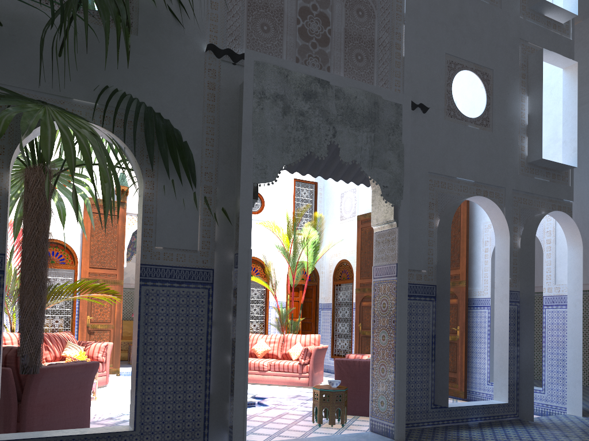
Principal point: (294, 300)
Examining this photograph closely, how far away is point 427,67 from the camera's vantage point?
3.97 m

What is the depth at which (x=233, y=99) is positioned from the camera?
10.6 ft

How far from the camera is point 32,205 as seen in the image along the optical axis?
2964mm

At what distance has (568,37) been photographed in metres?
4.80

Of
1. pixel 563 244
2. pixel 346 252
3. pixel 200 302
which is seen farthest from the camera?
pixel 346 252

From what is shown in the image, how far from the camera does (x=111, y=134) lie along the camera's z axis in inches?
109

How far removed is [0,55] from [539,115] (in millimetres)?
4097

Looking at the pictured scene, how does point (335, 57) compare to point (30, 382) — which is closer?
point (30, 382)

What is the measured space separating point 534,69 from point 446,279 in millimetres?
2200

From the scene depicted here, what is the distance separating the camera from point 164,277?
299cm

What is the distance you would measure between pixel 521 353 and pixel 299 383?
9.94 ft

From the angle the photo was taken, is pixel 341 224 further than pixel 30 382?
Yes

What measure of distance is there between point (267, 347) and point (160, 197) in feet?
14.2

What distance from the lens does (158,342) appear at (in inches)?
117

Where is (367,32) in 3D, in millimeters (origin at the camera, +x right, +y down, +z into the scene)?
(537, -1978, 3719)

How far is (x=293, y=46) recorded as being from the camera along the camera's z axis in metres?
3.43

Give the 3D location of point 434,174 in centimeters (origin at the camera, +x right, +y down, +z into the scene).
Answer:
(111, -100, 399)

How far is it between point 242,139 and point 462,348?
389 centimetres

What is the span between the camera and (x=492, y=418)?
13.8ft

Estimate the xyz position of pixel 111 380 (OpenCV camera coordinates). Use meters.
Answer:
(-2.46, 1.09, 6.77)

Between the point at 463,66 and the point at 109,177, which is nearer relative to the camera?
the point at 109,177

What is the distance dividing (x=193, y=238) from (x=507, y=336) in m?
2.67

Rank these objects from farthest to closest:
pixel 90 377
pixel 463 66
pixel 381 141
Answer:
pixel 463 66, pixel 90 377, pixel 381 141
